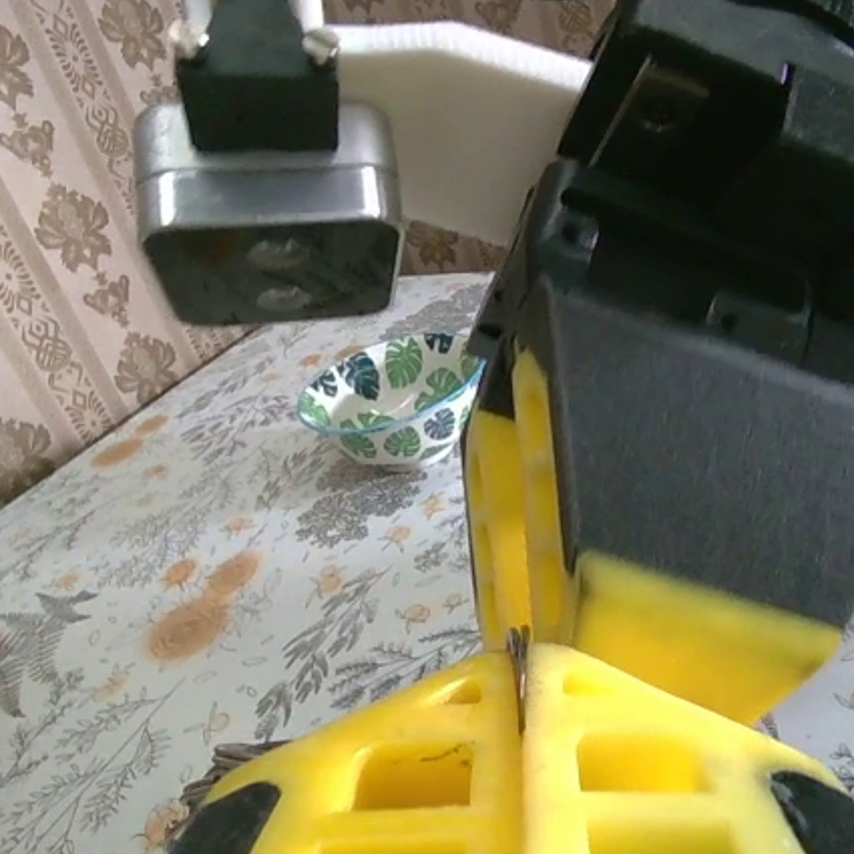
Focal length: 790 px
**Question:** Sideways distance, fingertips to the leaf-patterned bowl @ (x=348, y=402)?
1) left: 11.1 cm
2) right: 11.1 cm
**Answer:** 1

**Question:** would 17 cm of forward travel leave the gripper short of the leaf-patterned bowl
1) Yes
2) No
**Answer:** 1

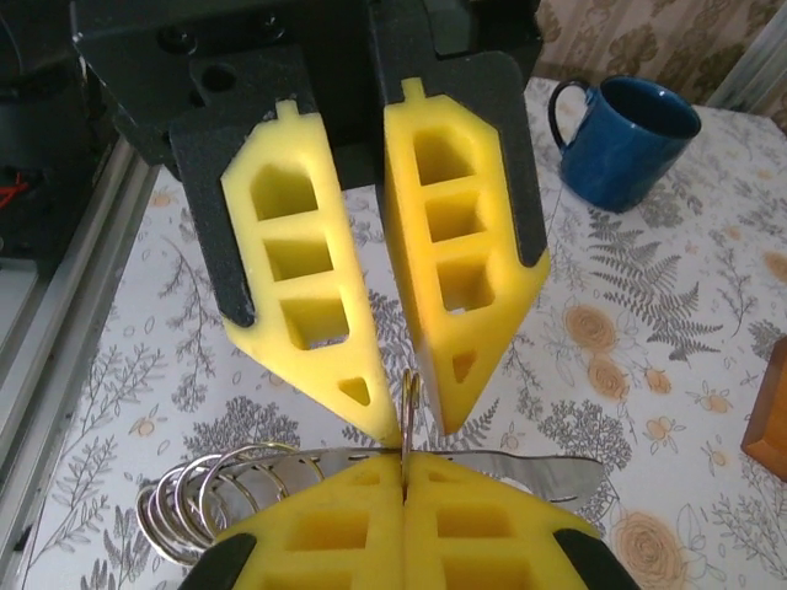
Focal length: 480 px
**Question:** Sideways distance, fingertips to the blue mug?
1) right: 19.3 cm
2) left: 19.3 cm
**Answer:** 1

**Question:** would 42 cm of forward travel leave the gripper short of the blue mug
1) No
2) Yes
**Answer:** 1

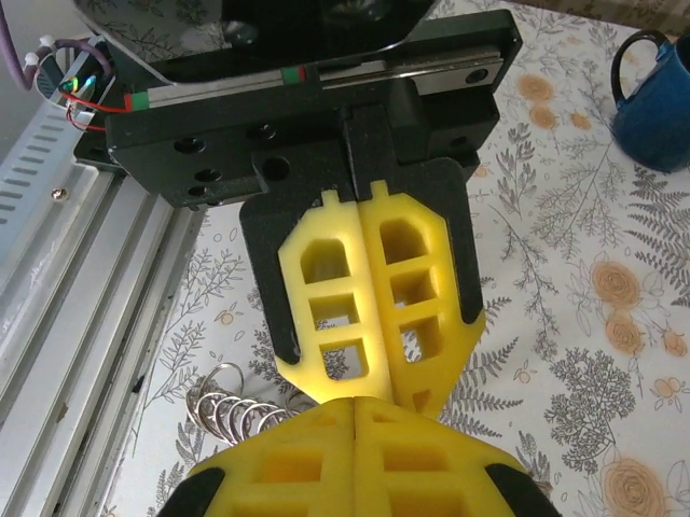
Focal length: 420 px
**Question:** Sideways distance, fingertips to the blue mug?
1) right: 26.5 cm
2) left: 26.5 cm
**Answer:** 1

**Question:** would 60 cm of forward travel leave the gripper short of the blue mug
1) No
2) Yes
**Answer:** 1

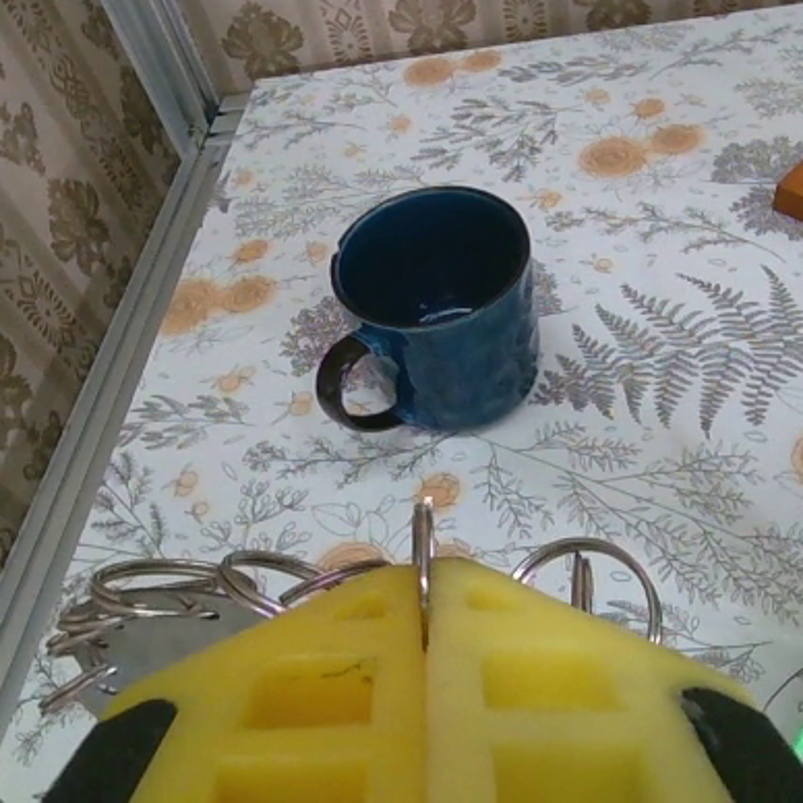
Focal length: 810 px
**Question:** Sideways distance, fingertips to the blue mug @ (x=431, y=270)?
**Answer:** Right: 0.6 cm

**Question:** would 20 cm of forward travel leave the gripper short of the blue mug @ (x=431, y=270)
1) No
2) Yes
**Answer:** 2

